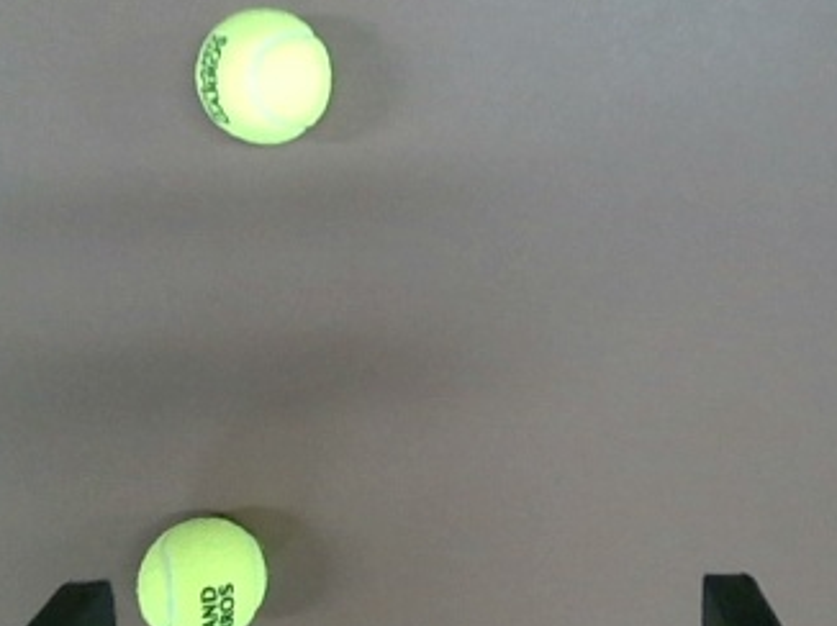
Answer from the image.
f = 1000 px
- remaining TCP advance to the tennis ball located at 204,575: 0.336 m
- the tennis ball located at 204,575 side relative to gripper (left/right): left
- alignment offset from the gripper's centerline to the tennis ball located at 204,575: 0.127 m left and 0.159 m down
